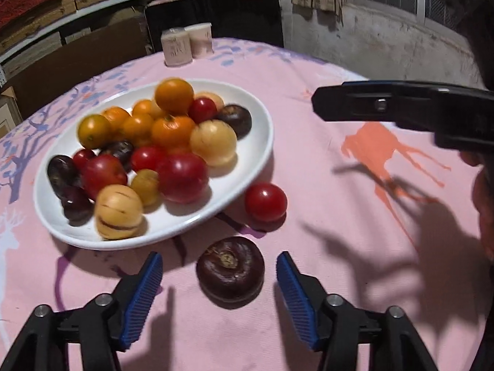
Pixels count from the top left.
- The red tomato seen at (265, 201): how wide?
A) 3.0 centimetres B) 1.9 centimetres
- A
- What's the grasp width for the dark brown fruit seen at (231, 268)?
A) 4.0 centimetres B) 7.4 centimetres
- A
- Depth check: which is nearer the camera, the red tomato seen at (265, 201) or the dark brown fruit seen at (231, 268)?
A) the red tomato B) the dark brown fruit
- B
